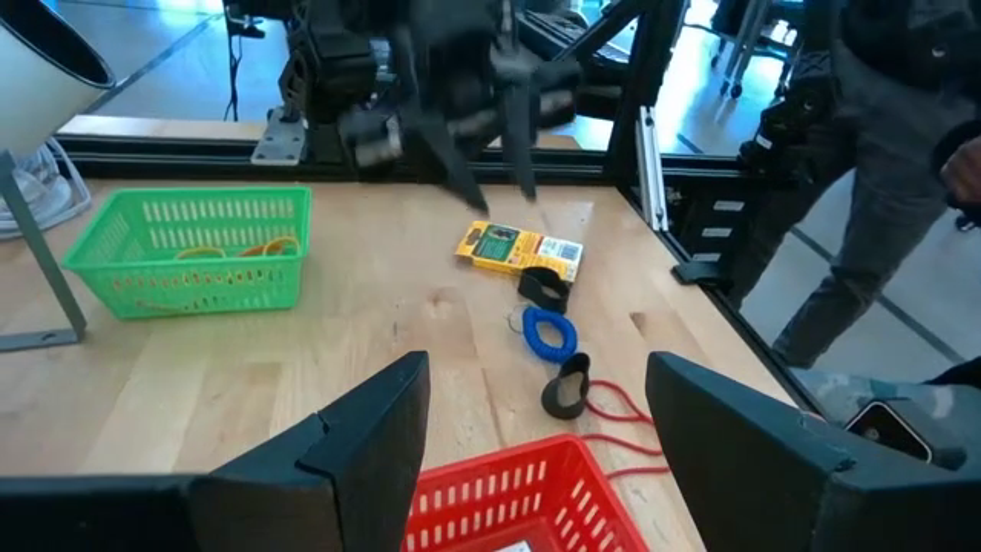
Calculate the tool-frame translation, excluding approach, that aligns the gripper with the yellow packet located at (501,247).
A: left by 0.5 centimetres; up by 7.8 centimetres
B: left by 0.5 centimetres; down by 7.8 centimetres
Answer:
B
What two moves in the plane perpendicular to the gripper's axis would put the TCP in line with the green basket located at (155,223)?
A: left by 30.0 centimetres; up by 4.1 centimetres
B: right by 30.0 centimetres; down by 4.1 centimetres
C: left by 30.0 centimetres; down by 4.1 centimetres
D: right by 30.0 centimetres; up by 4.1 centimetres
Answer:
C
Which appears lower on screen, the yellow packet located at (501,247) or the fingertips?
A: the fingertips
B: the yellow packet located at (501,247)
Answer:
A
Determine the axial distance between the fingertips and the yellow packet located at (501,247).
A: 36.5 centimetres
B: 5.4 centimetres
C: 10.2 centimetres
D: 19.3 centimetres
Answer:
A
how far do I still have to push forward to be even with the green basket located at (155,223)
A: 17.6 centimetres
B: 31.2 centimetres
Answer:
B
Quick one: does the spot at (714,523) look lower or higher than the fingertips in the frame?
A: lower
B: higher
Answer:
A
